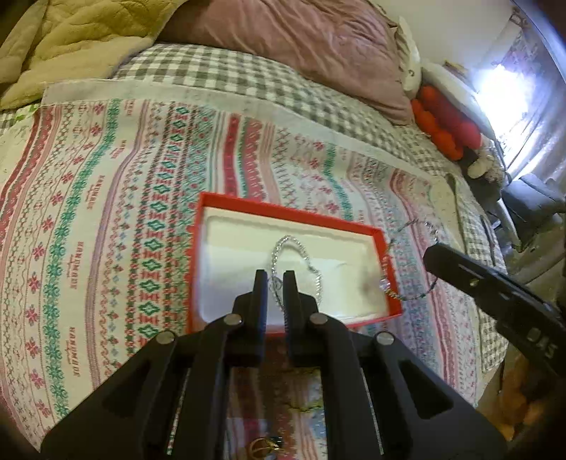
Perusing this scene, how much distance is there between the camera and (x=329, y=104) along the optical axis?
0.36 m

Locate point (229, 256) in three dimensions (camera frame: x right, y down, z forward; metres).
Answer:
(-0.031, 0.022, 0.150)

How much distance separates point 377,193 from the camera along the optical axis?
13.05 inches

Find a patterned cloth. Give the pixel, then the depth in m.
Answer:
[106,212], 0.149 m

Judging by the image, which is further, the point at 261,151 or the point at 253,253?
the point at 261,151

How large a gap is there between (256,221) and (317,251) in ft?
0.20

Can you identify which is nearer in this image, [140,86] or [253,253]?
[253,253]

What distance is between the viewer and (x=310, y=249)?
0.18 meters

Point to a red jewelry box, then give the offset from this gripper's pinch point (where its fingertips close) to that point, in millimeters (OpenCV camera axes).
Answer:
(342,274), offset (61, 10, 55)

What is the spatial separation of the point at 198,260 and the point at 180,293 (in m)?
0.05

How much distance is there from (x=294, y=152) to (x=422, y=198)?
0.33m

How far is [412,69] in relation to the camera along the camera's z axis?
1.763 feet

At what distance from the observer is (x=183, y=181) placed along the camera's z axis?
199 millimetres

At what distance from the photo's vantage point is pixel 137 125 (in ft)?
0.67

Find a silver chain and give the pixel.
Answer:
(301,248)

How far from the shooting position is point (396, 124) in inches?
24.03

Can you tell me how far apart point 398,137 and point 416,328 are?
46.5 cm

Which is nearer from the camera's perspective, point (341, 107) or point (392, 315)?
point (392, 315)

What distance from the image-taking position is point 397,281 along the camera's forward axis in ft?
0.83

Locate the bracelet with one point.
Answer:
[410, 230]

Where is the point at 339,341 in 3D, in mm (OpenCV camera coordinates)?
(22, 39, 63)
